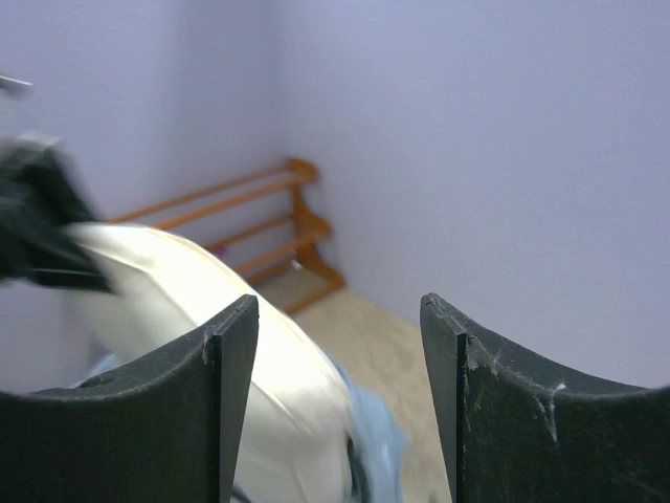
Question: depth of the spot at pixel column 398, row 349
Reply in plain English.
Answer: Estimated at 35.0 inches.

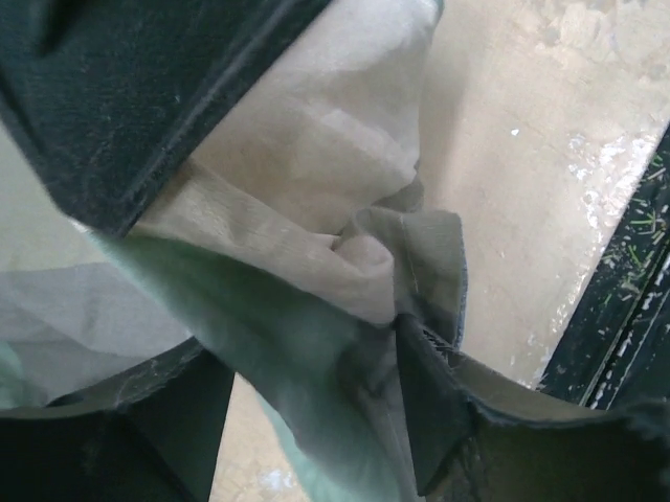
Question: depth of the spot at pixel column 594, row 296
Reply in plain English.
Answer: Estimated at 12.0 inches.

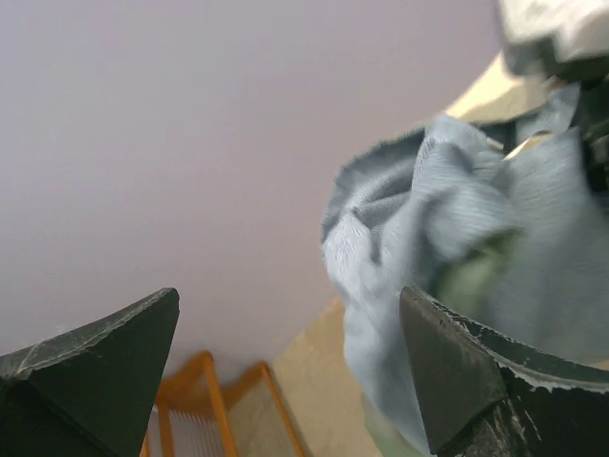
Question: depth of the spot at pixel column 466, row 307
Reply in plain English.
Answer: Estimated at 6.6 inches.

